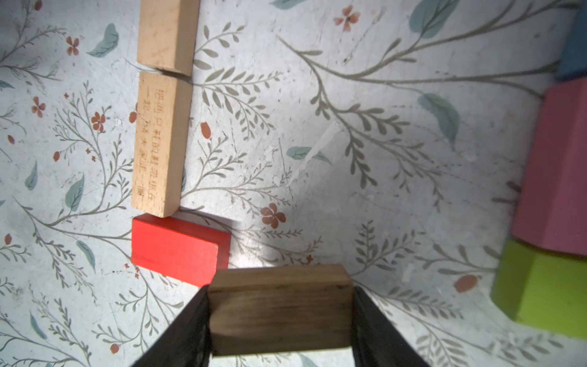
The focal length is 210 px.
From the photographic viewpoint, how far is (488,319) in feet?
0.336

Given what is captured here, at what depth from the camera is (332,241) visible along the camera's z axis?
0.115m

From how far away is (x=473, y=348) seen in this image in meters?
0.106

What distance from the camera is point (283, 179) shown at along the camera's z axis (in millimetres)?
117

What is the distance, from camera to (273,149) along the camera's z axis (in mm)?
117

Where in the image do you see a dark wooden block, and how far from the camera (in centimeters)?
[281, 317], 7.7 centimeters

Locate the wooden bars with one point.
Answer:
[159, 143]

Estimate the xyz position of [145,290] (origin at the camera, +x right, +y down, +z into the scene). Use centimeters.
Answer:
(-10.2, 7.6, 15.1)

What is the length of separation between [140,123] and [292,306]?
12.0cm

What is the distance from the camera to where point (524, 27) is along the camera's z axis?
86 mm

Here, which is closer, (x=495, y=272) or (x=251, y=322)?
(x=251, y=322)

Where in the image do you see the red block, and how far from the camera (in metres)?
(177, 246), 0.122 metres

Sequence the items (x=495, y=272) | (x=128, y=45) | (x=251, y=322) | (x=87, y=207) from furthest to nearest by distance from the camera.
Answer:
(x=87, y=207)
(x=128, y=45)
(x=495, y=272)
(x=251, y=322)

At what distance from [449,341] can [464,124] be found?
0.104m

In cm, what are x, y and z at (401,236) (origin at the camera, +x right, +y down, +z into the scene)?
(6.1, 2.7, 10.7)

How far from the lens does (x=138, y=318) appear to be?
6.16 inches

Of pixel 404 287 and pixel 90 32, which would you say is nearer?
pixel 404 287

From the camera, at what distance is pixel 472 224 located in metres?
0.099

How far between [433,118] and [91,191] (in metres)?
0.222

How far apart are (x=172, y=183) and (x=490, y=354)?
0.191m
